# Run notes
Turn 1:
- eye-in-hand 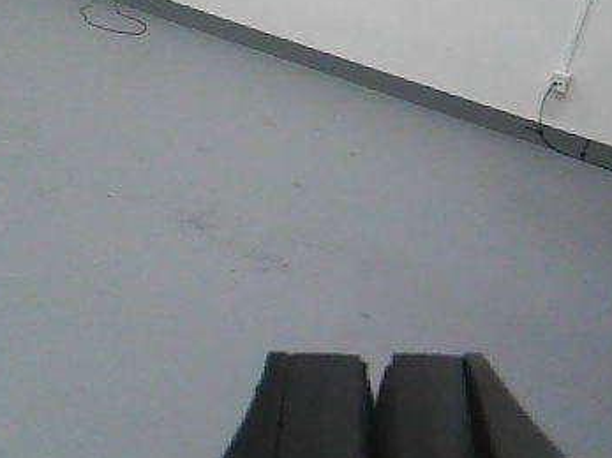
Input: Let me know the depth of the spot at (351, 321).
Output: 2.06 m
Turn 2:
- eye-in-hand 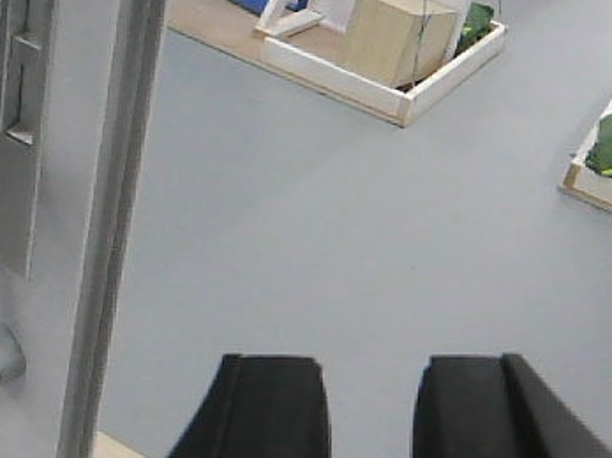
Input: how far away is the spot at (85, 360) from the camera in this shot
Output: 0.43 m
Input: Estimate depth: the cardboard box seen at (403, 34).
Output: 2.56 m
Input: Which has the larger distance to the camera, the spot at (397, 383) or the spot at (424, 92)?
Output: the spot at (424, 92)
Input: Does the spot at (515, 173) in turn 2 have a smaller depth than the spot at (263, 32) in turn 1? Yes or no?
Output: yes
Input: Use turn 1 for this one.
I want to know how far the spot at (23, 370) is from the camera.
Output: 1.65 m
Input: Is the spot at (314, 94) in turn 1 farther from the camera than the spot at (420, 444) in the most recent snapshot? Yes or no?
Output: yes
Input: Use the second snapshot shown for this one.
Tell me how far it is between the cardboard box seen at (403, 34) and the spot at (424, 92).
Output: 0.21 m
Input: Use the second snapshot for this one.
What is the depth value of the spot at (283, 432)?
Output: 0.10 m
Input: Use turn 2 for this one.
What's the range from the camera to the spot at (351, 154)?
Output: 2.38 m
